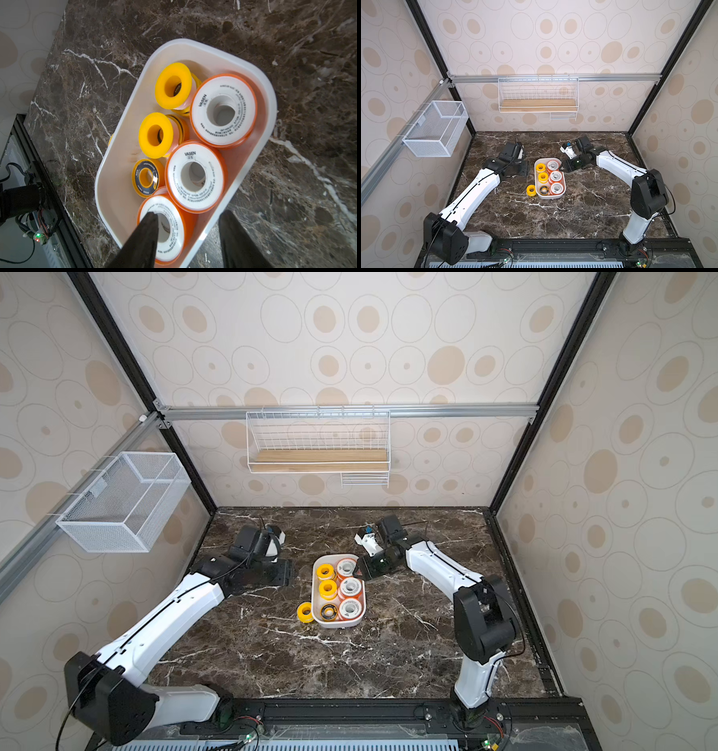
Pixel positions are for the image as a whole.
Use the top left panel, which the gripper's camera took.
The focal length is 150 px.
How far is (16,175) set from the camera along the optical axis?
0.46 meters

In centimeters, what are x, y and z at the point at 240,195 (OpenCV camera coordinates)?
(8.1, 7.4, 19.0)

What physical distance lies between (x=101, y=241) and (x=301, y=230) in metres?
0.34

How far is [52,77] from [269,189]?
58.6cm

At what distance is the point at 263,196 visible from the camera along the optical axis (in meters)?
0.18

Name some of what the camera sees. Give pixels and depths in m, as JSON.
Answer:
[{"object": "sealing tape", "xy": [203, 109], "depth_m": 0.167}]

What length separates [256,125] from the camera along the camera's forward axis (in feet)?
0.46

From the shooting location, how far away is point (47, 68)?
1.559 feet

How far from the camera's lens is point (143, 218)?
8.7cm

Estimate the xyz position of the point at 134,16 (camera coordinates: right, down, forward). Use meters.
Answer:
(-0.088, -0.220, 0.307)

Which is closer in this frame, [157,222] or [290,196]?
[157,222]

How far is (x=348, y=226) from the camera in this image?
0.14m

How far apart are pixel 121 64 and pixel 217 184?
0.29 meters

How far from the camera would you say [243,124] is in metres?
0.14

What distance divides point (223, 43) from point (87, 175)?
0.36 m

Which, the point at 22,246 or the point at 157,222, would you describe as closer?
the point at 157,222

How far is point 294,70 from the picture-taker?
0.17 meters

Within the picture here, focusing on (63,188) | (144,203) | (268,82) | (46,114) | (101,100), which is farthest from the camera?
(46,114)
